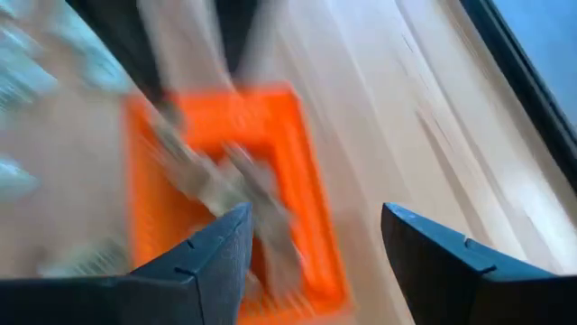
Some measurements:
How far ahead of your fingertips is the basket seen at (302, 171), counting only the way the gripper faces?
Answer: Approximately 97 mm.
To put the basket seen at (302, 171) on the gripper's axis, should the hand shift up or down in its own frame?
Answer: Down.
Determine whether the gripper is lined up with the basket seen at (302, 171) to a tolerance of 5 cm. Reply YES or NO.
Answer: YES.
